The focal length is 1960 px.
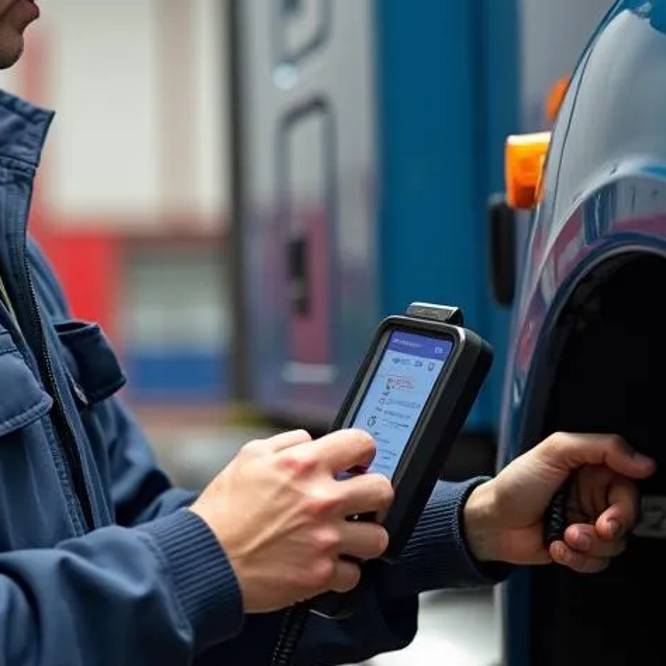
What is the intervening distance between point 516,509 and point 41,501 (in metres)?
0.36

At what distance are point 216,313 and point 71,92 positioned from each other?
6.18 ft

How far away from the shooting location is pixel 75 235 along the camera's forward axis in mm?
12503

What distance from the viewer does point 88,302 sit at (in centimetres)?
1246

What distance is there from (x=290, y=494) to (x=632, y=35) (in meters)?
0.36

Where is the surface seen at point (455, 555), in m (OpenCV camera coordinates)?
(0.09, 0.17, 1.53)

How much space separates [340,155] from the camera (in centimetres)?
280

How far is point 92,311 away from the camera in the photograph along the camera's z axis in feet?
40.9

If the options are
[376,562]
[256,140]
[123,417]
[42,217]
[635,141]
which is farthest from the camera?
[42,217]

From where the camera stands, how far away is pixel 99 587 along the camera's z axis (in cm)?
117

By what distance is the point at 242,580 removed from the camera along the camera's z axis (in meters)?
1.24

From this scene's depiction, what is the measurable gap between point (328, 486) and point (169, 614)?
0.14 metres

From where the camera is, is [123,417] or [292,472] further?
[123,417]

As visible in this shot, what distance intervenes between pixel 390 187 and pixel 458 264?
13 cm

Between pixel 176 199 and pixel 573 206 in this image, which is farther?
pixel 176 199

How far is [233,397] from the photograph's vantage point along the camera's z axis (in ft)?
13.4

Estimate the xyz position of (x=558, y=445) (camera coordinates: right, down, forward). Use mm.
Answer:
(160, 80, 1417)

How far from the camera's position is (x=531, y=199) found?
1537 millimetres

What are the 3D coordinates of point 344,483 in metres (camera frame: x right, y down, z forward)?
(0.01, 0.10, 1.27)

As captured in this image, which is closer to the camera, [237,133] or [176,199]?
[237,133]

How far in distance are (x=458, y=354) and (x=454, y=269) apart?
1163 mm

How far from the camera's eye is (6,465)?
130cm

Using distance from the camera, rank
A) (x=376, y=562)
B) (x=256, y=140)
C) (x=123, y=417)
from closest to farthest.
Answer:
(x=376, y=562) → (x=123, y=417) → (x=256, y=140)
